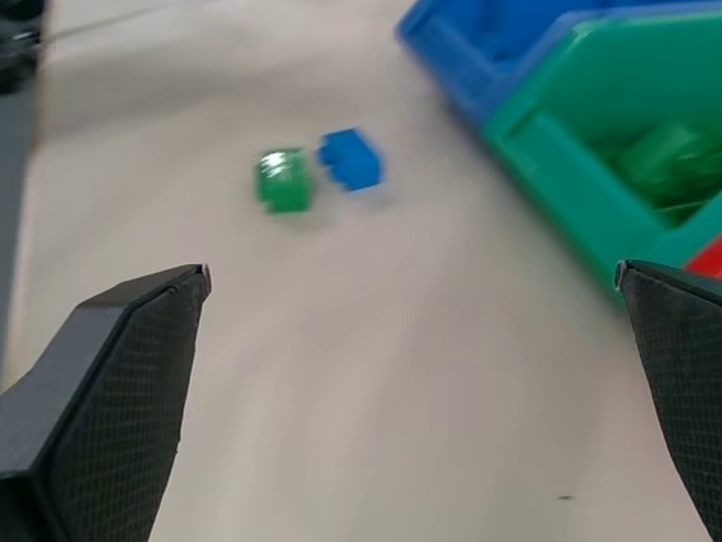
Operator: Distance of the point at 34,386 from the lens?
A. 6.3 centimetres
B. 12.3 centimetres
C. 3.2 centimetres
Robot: A.
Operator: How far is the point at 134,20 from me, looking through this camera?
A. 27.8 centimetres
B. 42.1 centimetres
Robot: B.
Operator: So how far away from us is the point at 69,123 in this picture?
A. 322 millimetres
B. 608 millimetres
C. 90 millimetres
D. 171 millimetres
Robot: A.
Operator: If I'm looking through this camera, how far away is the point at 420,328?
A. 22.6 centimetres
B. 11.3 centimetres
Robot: A.
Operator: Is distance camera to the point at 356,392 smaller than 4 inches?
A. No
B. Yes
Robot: A.
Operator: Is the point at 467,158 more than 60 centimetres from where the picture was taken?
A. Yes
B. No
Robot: B.
